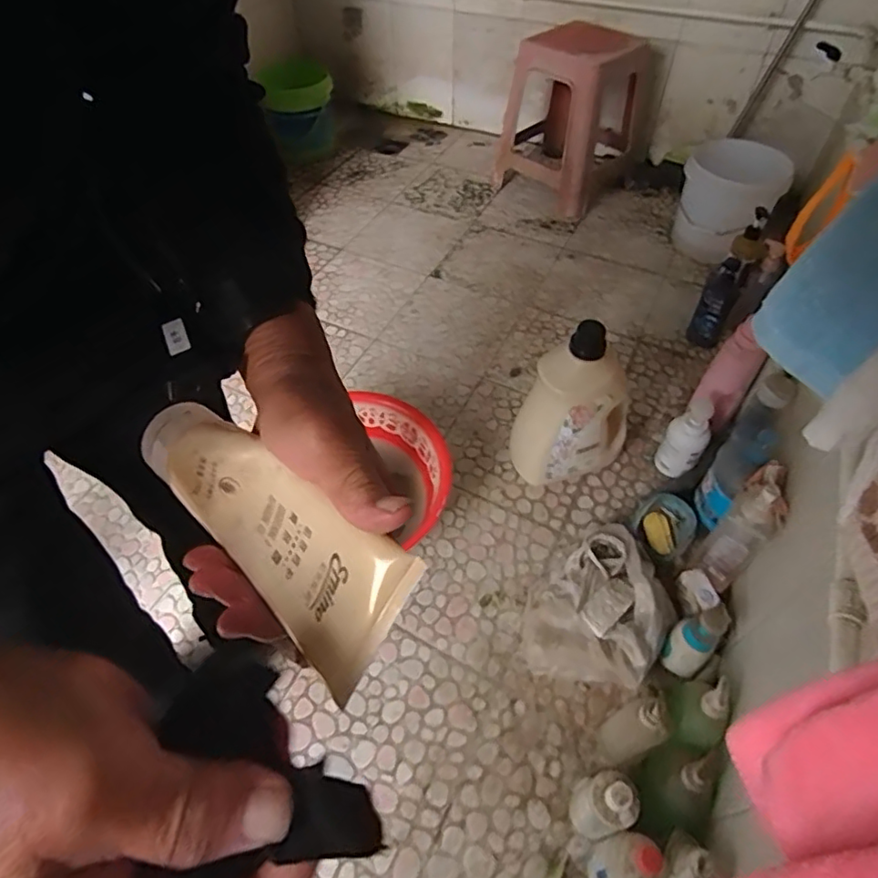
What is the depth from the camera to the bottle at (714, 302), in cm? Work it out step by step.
Edges: (734, 256), (696, 346)
True span parallel to the image plane ≈ 23.4 cm
Span in the image = √((734 − 696)² + (346 − 256)²) = 98 px
Focal length ≈ 580 px
Depth = focal length × true span ÷ span in the image = 580 × 23.4 ÷ 98 = 138.5 cm
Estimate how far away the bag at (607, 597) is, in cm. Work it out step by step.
Edges: (607, 524), (607, 685)
True span parallel to the image plane ≈ 26.7 cm
Span in the image = 685 − 524 = 161 px
Depth = focal length × true span ÷ span in the image = 580 × 26.7 ÷ 161 = 96.2 cm
